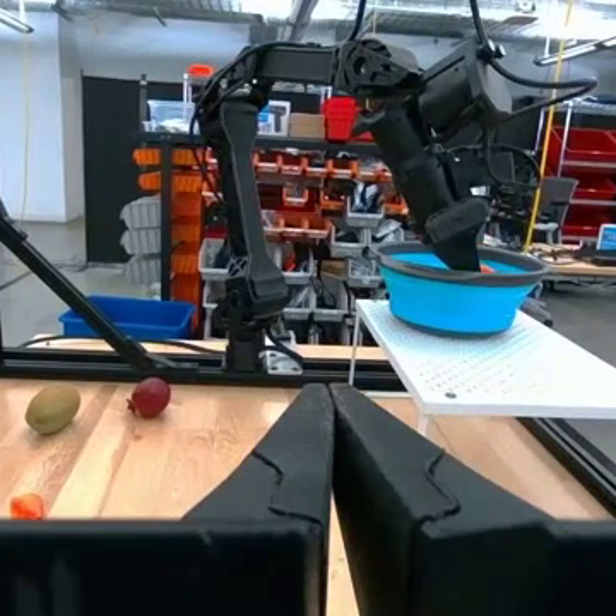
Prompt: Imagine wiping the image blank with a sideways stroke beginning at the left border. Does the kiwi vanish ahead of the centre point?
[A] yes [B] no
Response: A

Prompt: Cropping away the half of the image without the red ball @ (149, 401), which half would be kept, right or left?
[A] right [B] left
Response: B

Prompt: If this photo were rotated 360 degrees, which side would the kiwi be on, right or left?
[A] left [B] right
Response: A

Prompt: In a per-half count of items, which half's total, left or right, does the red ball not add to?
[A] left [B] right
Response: B

